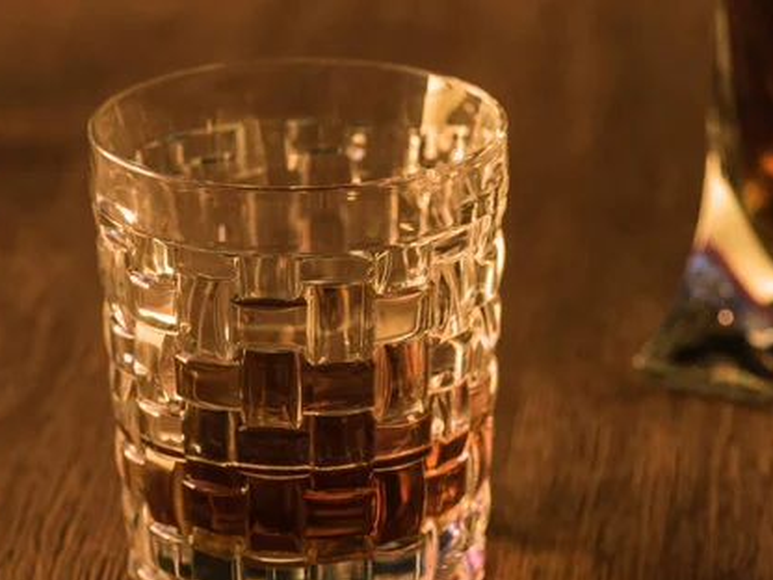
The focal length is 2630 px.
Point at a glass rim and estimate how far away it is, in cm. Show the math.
Position in the image: (296, 186)
Edges: (88, 131), (508, 123)
Size in the image = √((508 − 88)² + (131 − 123)²) = 420 px
True size ≈ 8.3 cm
Depth = focal length × true size ÷ size in the image = 2630 × 8.3 ÷ 420 = 52.0 cm
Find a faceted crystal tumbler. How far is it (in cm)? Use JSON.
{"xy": [301, 339], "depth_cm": 50.2}
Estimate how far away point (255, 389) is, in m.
0.506
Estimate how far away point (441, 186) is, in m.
0.505
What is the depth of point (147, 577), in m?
0.538
